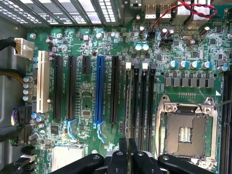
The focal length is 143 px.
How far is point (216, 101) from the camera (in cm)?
18.3
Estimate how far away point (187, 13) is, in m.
0.160
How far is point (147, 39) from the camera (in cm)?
19.3
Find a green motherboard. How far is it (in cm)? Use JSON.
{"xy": [87, 98], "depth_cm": 20.4}
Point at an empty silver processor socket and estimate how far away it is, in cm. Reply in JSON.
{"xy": [186, 132], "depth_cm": 18.7}
